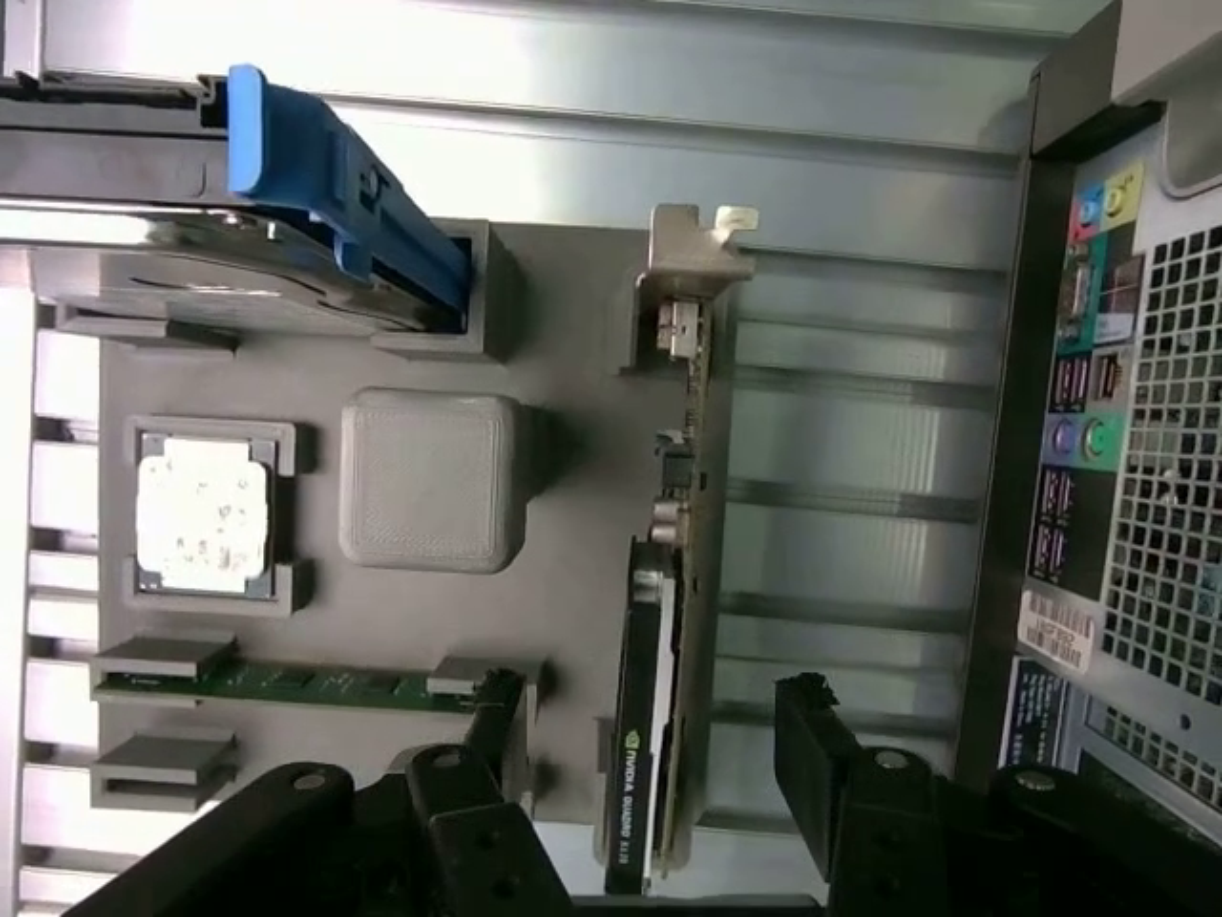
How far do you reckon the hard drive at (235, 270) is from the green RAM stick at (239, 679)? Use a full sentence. Between the hard drive at (235, 270) and the green RAM stick at (239, 679), the distance is 0.16 m.
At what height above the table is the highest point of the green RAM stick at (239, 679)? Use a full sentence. Measured up from the table, the highest point of the green RAM stick at (239, 679) is at 0.03 m.
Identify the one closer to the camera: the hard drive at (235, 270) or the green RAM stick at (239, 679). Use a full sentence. Between the hard drive at (235, 270) and the green RAM stick at (239, 679), the one more in the foreground is the hard drive.
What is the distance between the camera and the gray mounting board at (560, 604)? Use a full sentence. The gray mounting board at (560, 604) has a depth from the camera of 0.26 m.
